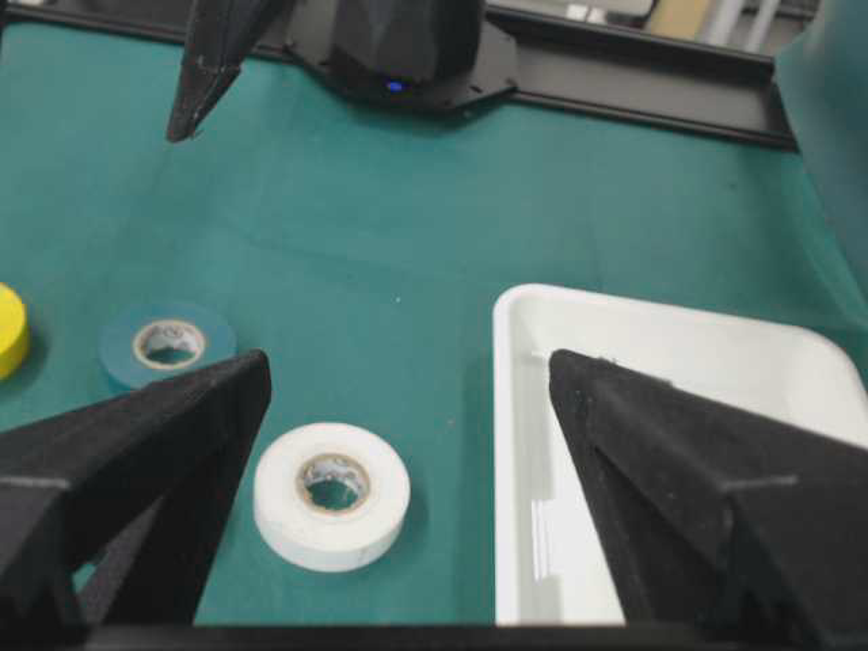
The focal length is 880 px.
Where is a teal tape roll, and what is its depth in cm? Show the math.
Pixel: (155, 342)
Endpoints: (101, 359), (223, 319)
Size in pixels = √((223 - 101)² + (359 - 319)²) = 128 px
Actual size ≈ 6.9 cm
Depth = focal length × actual size / size in pixels = 880 × 6.9 / 128 = 47.4 cm
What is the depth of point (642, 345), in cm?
53.9
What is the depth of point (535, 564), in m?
0.432
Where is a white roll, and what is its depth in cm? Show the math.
Pixel: (323, 539)
Endpoints: (254, 497), (408, 497)
Size in pixels = 408 - 254 = 154 px
Actual size ≈ 7.3 cm
Depth = focal length × actual size / size in pixels = 880 × 7.3 / 154 = 41.7 cm
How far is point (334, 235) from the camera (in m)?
0.588
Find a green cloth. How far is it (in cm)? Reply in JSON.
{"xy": [357, 238], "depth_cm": 59.1}
